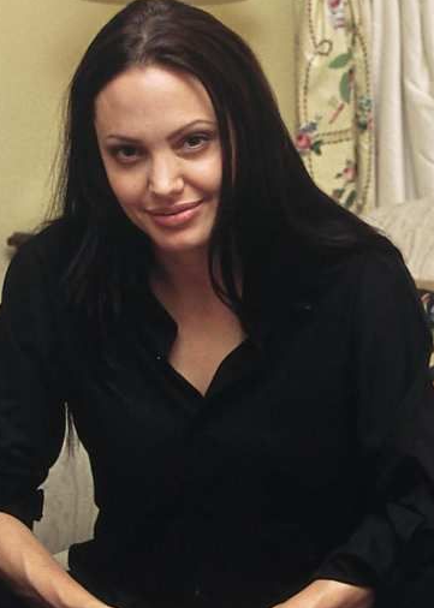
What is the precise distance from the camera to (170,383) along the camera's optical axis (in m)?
1.53

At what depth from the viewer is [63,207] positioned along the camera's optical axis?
1637mm

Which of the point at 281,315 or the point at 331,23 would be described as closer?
the point at 281,315

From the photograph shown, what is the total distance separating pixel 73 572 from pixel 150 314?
12.5 inches

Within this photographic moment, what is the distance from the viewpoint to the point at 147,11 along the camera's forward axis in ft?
4.91

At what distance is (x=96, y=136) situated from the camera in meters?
1.53

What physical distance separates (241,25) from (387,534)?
1931 mm

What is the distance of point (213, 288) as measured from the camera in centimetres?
157

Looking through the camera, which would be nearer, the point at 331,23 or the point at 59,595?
the point at 59,595

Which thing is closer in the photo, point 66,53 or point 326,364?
point 326,364

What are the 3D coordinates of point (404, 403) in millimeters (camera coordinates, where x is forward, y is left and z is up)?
(1445, -189, -100)

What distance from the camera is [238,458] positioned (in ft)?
4.90

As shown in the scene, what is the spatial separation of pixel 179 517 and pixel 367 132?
4.65ft

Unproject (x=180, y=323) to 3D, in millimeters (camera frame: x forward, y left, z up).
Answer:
(1584, 40, -22)

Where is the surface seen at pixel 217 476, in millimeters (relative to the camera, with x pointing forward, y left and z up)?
(1504, 0, -182)

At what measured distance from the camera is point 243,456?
1494 millimetres

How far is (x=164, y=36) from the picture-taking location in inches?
57.6

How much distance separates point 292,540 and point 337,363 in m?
0.19

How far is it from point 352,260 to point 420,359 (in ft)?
0.43

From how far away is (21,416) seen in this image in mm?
1590

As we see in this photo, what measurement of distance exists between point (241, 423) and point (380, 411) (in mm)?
147
